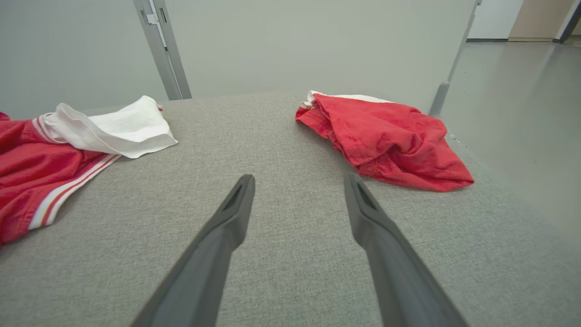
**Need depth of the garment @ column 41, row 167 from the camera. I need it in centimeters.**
20.8 centimeters

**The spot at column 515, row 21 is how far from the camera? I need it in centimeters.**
290.8 centimeters

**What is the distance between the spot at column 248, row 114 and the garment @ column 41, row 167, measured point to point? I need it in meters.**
0.247 meters

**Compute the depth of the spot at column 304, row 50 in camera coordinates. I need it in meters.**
0.715 meters

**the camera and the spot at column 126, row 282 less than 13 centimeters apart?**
no

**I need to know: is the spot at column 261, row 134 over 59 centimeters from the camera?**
no

